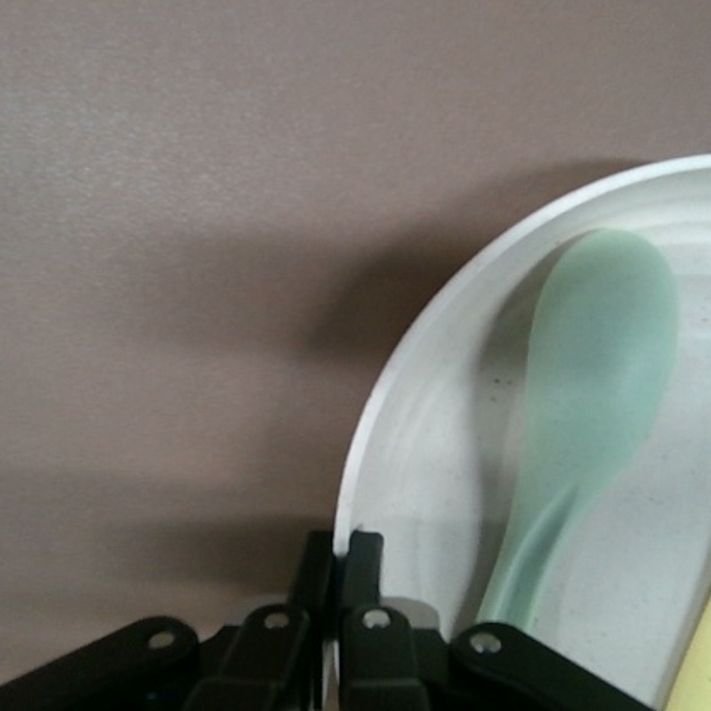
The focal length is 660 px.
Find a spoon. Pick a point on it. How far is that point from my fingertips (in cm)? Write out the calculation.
Where the fingertips would meet: at (342, 597), depth ≈ 16.4 cm
Spoon: at (603, 333), depth ≈ 16.7 cm
Forward = object depth − fingertip depth = 16.7 − 16.4 = 0.3 cm
Right of the fingertips ≈ 6.6 cm
Down from the fingertips ≈ -6.6 cm
Straight-line distance = √(forward² + right² + down²) = √(0.3² + 6.6² + (-6.6)²) = 9.3 cm
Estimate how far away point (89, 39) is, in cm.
14.8
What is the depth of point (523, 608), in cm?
18.1
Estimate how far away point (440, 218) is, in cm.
16.4
